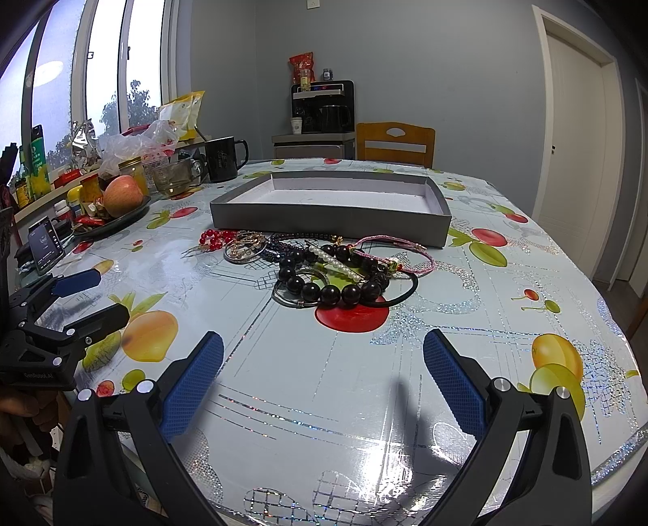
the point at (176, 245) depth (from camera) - 281mm
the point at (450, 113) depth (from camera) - 1110mm
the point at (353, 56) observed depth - 1103mm
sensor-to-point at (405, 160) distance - 1158mm
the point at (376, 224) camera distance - 249mm
